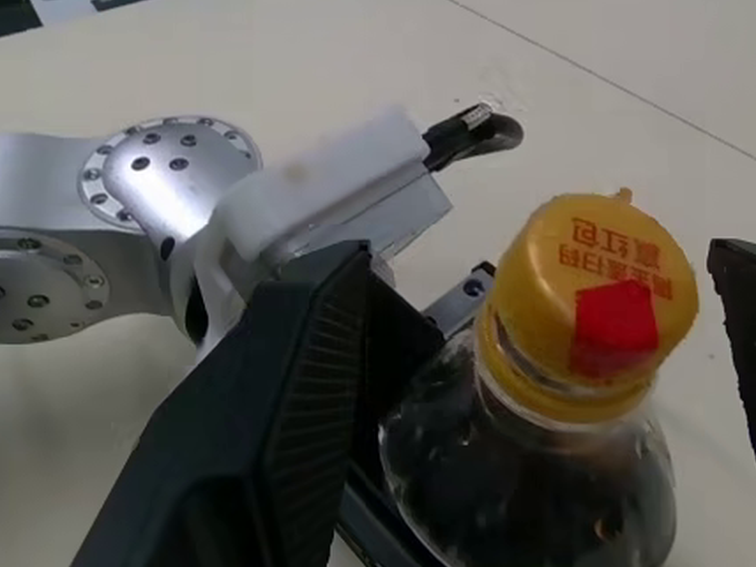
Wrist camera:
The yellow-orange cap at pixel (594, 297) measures 22 millimeters across.
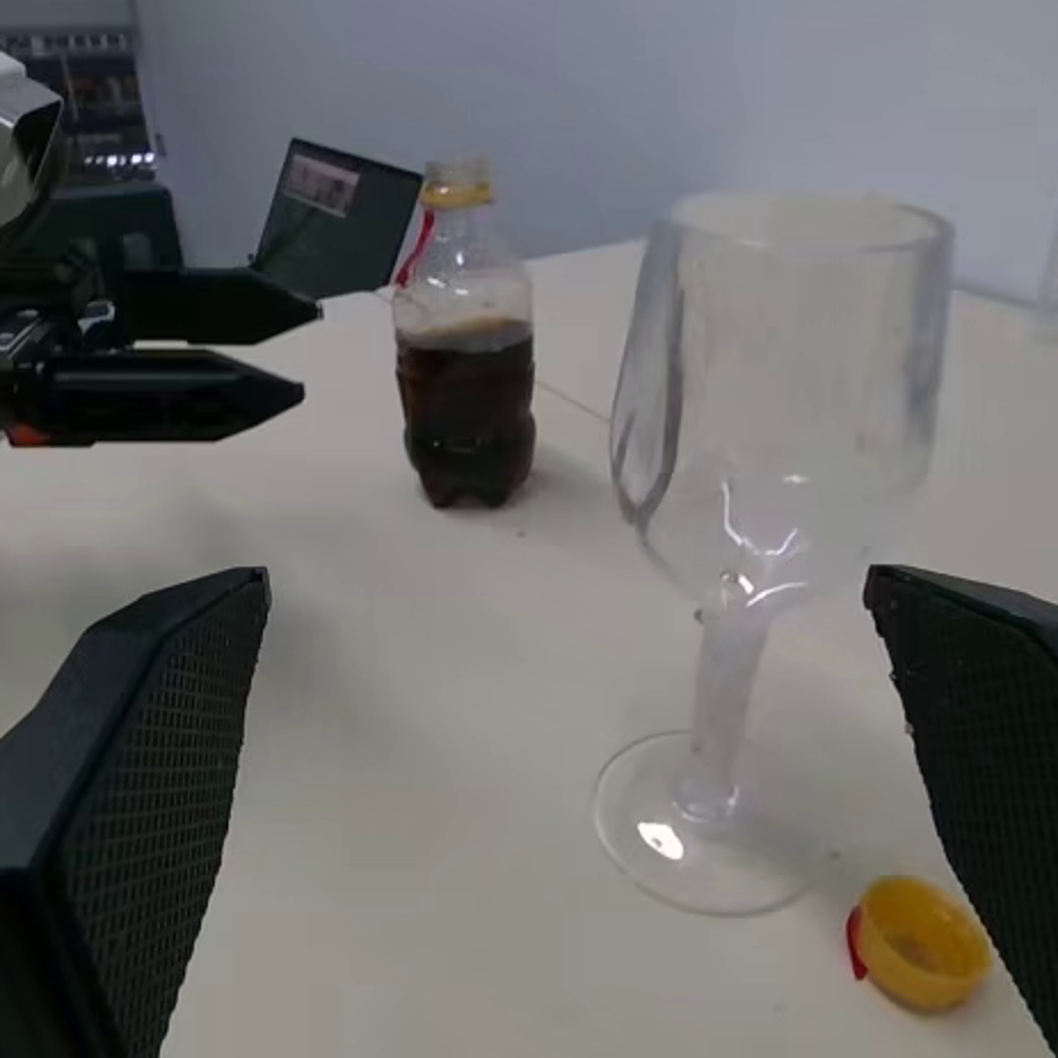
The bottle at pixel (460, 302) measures 58 millimeters across.
